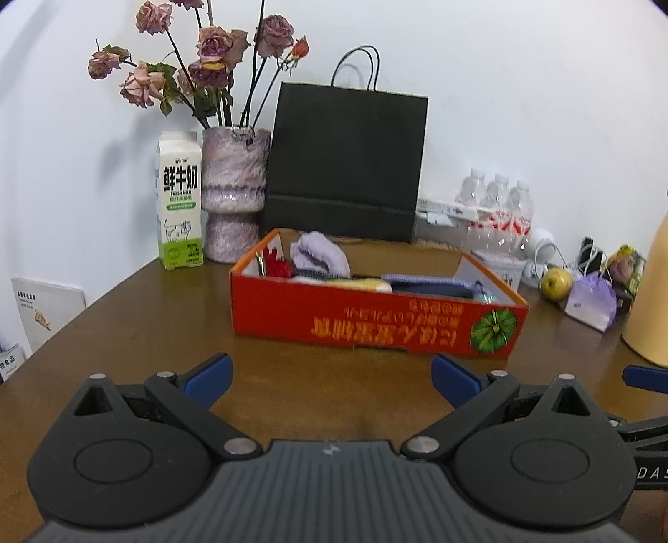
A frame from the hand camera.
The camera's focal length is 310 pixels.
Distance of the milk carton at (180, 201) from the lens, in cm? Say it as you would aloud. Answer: Forty-five centimetres.
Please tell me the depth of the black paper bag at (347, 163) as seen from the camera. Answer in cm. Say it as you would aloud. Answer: Forty-eight centimetres.
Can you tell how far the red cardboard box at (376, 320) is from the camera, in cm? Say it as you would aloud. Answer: Thirty centimetres.
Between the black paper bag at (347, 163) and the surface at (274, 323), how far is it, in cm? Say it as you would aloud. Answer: Thirty centimetres.
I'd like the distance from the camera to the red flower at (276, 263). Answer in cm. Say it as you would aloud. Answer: Thirty-six centimetres.
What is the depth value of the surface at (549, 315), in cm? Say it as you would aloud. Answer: Forty-five centimetres.
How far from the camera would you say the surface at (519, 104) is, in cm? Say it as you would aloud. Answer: Fifty-three centimetres.
